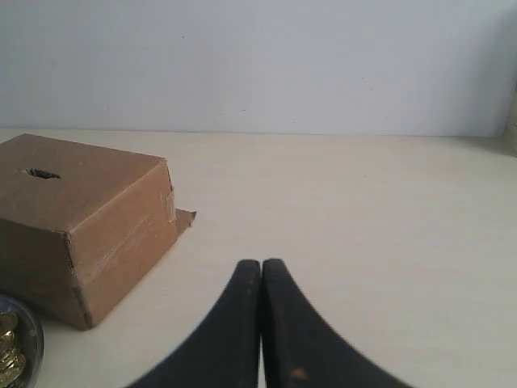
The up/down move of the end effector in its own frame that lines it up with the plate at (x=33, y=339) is 16cm down.
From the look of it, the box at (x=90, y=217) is 31cm from the camera.
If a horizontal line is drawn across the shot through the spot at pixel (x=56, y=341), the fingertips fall above it.
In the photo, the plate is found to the left of the gripper.
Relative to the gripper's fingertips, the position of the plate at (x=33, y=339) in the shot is lower.
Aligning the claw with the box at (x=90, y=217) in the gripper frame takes 13cm left and 6cm down.
